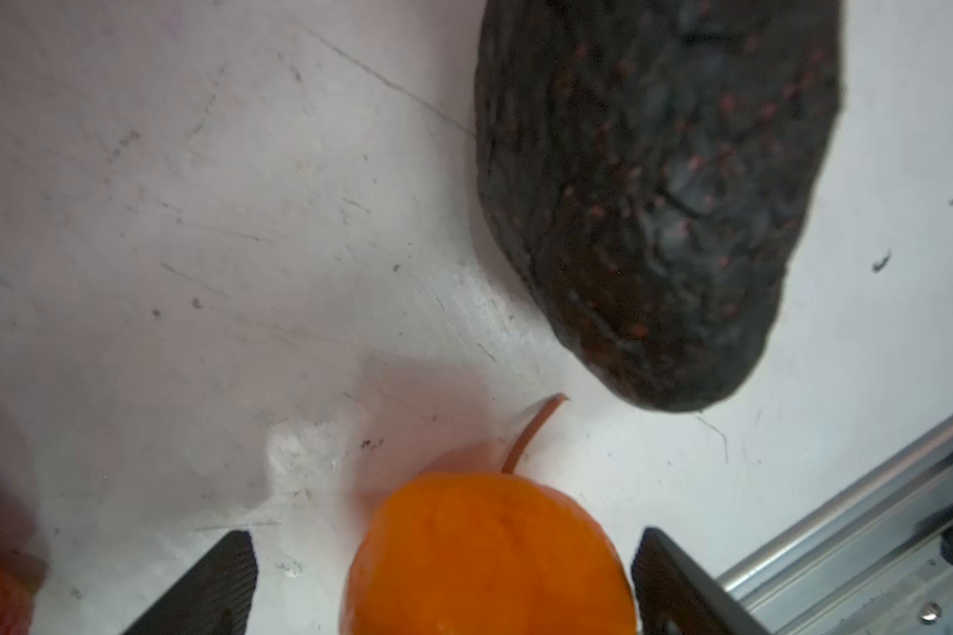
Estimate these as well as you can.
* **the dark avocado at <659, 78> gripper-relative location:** Right 3 centimetres, up 9 centimetres, forward 0 centimetres
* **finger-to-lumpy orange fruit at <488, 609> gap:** 2 centimetres
